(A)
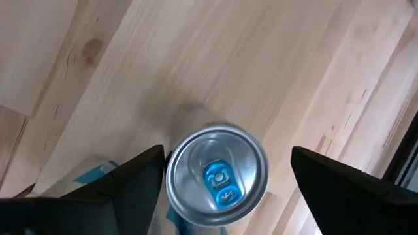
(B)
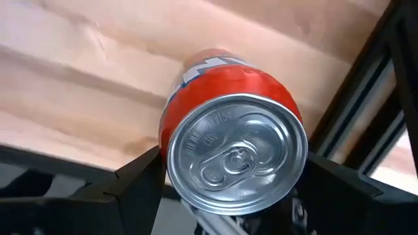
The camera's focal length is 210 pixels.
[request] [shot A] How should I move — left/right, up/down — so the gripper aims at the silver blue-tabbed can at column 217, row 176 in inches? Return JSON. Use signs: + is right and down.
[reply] {"right_in": -0.3, "down_in": 0.5}
